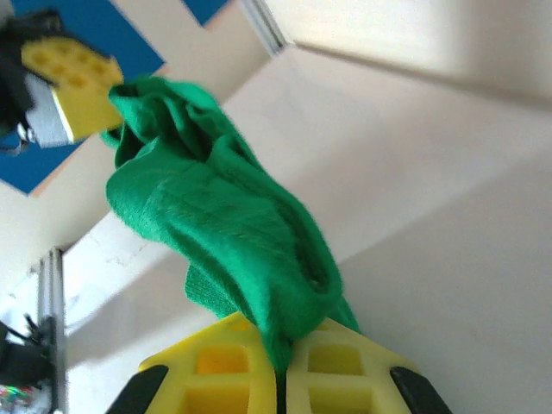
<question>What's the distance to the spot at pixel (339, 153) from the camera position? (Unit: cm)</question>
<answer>The spot at pixel (339, 153) sits about 49.8 cm away.</answer>
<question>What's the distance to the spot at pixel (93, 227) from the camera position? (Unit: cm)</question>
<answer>The spot at pixel (93, 227) sits about 76.9 cm away.</answer>
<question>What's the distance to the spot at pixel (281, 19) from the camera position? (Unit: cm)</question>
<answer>The spot at pixel (281, 19) sits about 73.3 cm away.</answer>
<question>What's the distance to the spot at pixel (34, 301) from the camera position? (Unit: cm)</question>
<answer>The spot at pixel (34, 301) sits about 71.8 cm away.</answer>
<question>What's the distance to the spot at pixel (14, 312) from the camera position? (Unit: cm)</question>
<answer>The spot at pixel (14, 312) sits about 73.8 cm away.</answer>
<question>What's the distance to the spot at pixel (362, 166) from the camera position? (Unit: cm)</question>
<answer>The spot at pixel (362, 166) sits about 46.0 cm away.</answer>
